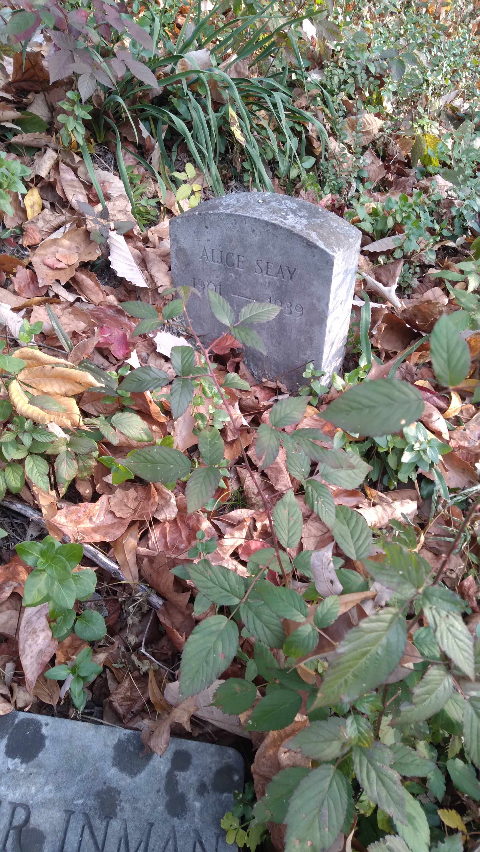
Does the green leaf @ (376,407) measure less than 20 mm from side to side?
(1) Yes (2) No
(2) No
Estimate depth: the flat stone grave marker @ (272,274).
(1) 1317 mm (2) 2173 mm (3) 798 mm (4) 3586 mm
(1) 1317 mm
How long do you think the green leaf @ (376,407) is?
(1) 16 mm (2) 28 mm (3) 47 mm (4) 82 mm
(4) 82 mm
